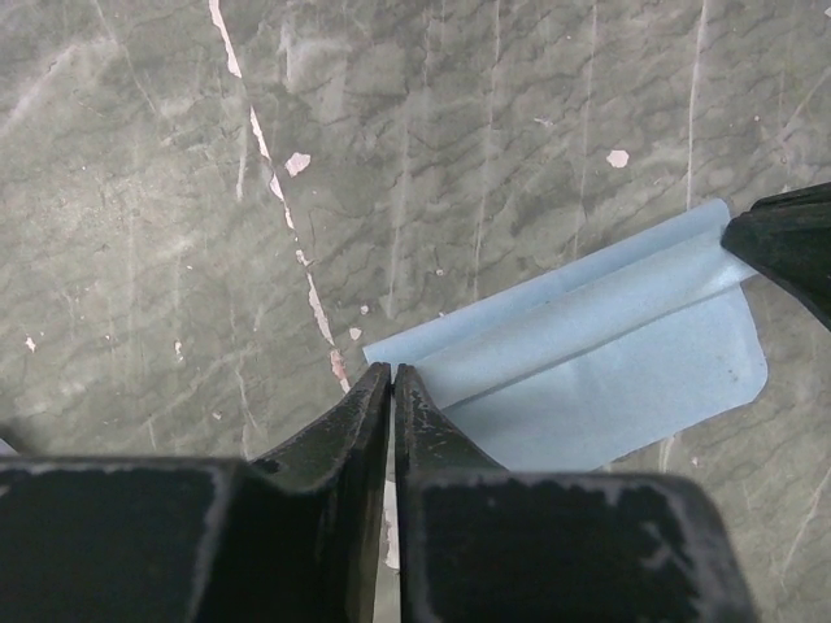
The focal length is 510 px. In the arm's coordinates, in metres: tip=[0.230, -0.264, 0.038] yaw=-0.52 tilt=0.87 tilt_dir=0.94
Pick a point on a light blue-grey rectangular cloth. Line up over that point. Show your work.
Light blue-grey rectangular cloth: at (625, 347)
Going straight down, the gripper lands at: (409, 368)
Error right in the picture: about 0.077 m
Error up in the picture: about 0.007 m
Picture right, in the arm's axes = (cos(yaw), sin(yaw)) = (cos(-0.52), sin(-0.52)) = (0.868, -0.497)
Picture up, in the arm's axes = (-sin(yaw), cos(yaw)) = (0.497, 0.868)
Move = error right * picture right + error up * picture up = 0.077 * (0.868, -0.497) + 0.007 * (0.497, 0.868) = (0.070, -0.032) m
New position = tip + move = (0.230, -0.264) + (0.070, -0.032) = (0.300, -0.296) m
Length of the move = sqrt(0.070^2 + (-0.032)^2) = 0.077 m
Lined up before moving (within 0.02 m)? 0.077 >= 0.02, so no
